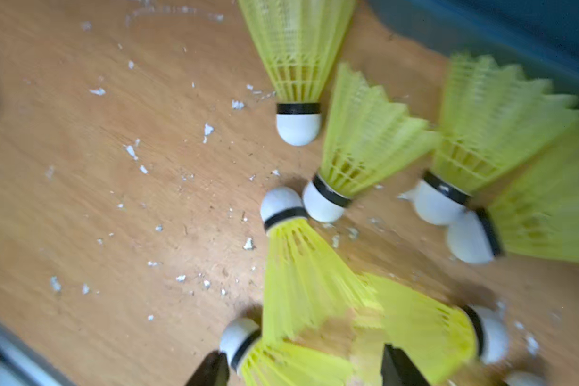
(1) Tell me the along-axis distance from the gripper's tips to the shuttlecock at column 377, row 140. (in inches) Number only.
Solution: 3.8
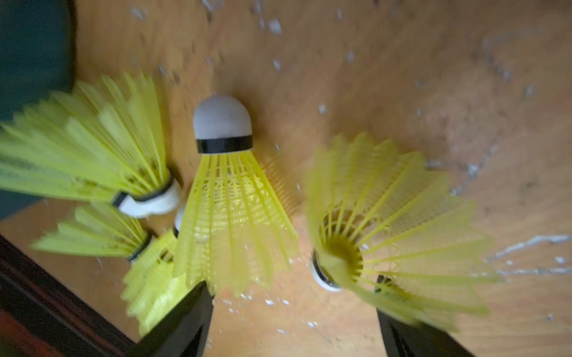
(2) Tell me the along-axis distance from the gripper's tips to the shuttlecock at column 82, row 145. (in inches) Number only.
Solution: 1.7
